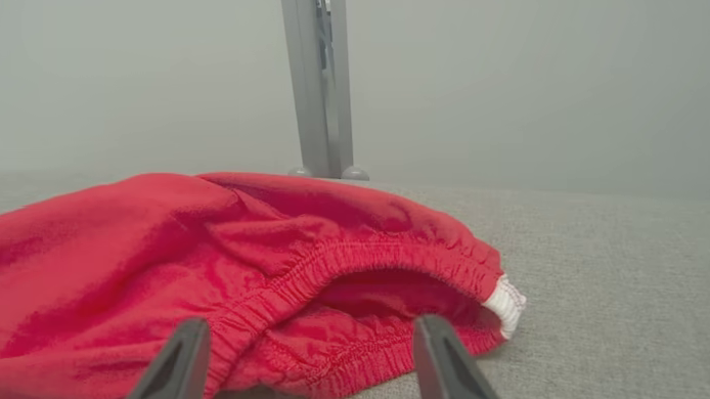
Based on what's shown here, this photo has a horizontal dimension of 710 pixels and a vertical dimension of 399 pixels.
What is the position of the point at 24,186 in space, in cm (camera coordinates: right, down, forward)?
(-28.5, -1.3, 41.8)

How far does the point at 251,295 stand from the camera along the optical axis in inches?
7.39

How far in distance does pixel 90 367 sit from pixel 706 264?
0.945ft

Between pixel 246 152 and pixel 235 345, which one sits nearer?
pixel 235 345

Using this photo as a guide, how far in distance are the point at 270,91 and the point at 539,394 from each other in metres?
0.551

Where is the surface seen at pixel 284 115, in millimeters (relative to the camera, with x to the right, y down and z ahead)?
(-92, -107, 676)

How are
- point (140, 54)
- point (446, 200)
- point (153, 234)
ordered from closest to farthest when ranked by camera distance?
point (153, 234) < point (446, 200) < point (140, 54)

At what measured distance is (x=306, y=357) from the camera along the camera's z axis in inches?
6.98

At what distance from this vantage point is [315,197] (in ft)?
0.702

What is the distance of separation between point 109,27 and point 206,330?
698 mm

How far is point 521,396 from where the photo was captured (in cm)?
18.7

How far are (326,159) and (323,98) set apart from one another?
80mm

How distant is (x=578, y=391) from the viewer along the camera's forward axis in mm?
189

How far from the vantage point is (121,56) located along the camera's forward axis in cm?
69.5

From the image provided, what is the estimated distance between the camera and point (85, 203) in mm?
208

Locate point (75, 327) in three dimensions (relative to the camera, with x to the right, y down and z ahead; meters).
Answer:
(-0.110, 0.050, 0.185)

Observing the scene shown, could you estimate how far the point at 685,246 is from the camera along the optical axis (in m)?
0.283

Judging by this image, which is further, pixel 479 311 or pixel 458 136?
pixel 458 136

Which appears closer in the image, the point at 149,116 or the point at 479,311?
the point at 479,311

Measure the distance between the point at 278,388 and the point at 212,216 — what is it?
7.8 centimetres

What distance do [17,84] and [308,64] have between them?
0.473 m

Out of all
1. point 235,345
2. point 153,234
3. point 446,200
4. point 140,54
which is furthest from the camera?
point 140,54

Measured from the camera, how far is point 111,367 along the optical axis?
0.528ft
